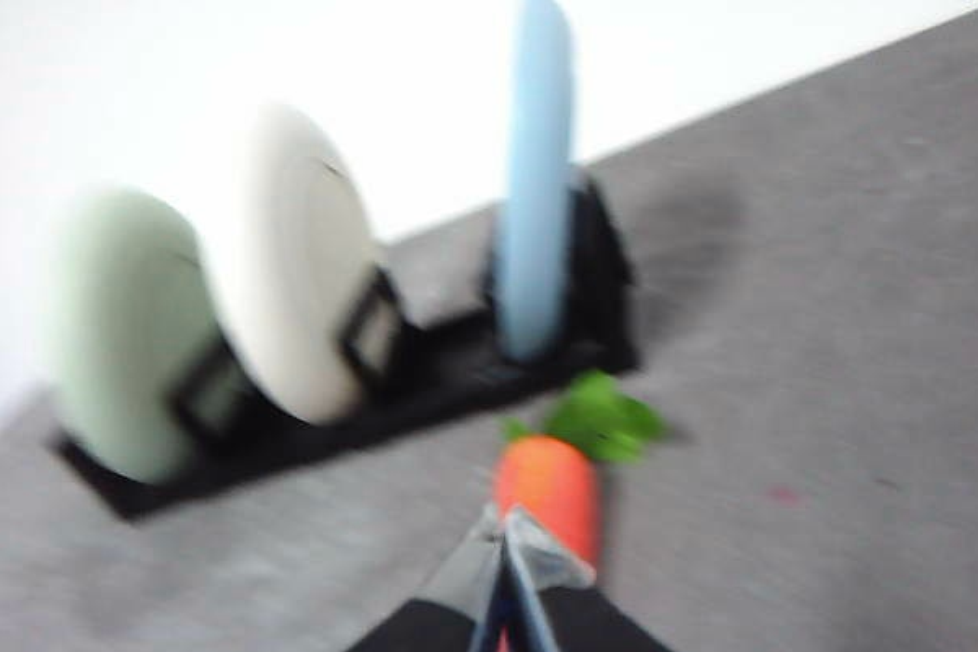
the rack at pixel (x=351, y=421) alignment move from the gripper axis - left: 3.8 inches, down: 4.5 inches
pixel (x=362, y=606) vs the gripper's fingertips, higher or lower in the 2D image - lower
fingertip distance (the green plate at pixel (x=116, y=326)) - 15.2 inches
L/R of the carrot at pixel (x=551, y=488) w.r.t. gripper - right
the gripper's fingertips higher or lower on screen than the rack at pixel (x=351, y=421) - lower
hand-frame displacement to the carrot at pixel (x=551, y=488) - right: 0.8 inches, down: 3.2 inches, forward: 6.4 inches
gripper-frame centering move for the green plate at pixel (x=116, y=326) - left: 9.0 inches, down: 2.0 inches
